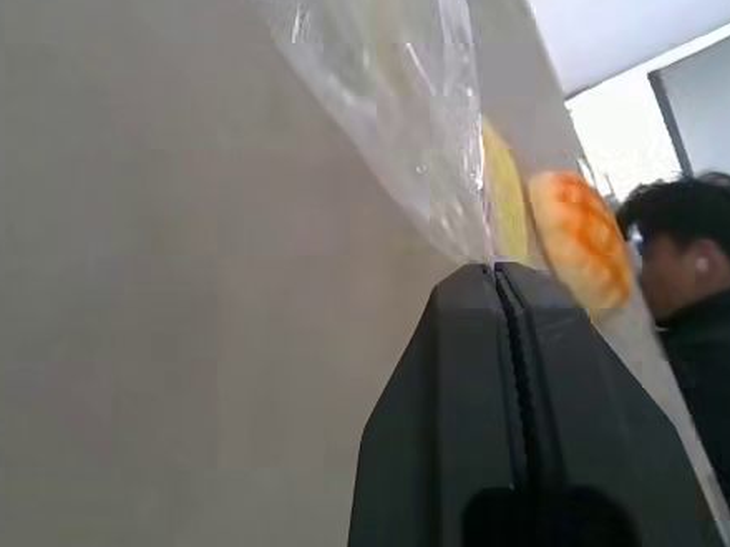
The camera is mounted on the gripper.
### Check whether the distance from the camera to the spot at (88,231) is below 8 inches.
Yep.

### Check whether the distance from the camera to the bun at (579,237) is below 7 inches.
Nope.

### Check whether the distance from the camera to the spot at (707,514) is below 5 inches.
Yep.

### Check whether the distance from the camera to the spot at (24,234) is below 2 inches.
Nope.

### Check whether the distance from the camera to the spot at (556,196) is below 6 inches.
Nope.

### Check whether the distance from the camera to the spot at (302,204) is below 2.7 inches.
Nope.

### I need to know which of the spot at (362,445) and the spot at (296,222) is farther from the camera.
spot at (296,222)

